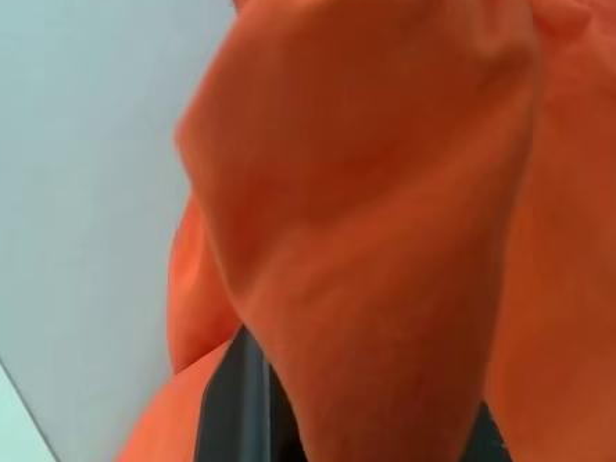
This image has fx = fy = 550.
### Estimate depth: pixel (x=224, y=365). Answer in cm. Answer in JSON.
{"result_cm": 7.2}

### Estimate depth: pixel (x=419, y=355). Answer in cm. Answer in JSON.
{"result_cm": 6.6}

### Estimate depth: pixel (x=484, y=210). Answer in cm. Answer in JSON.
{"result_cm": 6.8}

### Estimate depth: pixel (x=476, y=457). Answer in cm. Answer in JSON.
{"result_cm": 6.7}

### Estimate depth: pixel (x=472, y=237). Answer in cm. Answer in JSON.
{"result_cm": 6.8}

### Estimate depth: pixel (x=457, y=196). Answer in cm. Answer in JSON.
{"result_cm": 6.8}

